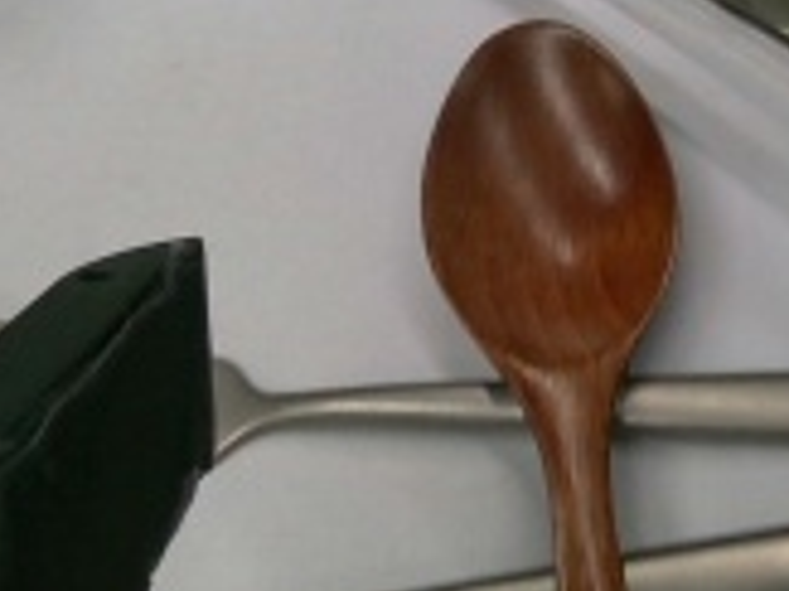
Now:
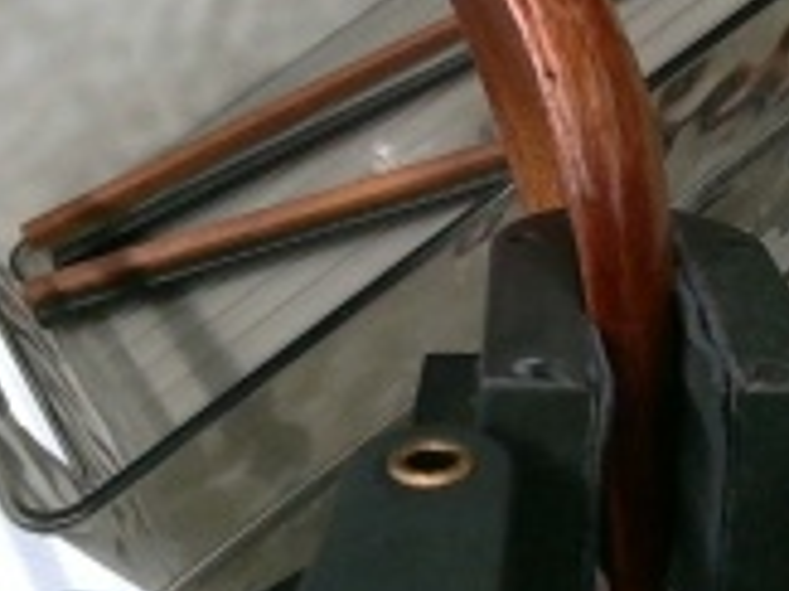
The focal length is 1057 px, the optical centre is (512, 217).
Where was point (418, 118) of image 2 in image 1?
out of view
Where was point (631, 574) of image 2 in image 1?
on the gripper
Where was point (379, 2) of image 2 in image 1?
out of view
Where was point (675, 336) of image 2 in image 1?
on the gripper
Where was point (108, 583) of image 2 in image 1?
out of view
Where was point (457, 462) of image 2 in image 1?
on the gripper
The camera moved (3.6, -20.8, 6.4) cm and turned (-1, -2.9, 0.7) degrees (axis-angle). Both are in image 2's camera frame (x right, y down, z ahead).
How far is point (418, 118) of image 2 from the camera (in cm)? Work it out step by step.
In image 1: out of view, so can't triangulate
Depth by eye ≈ 30.0 cm
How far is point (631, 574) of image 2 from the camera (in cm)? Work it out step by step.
In image 1: it moves with the camera, so can't triangulate
Depth by eye ≈ 8.5 cm
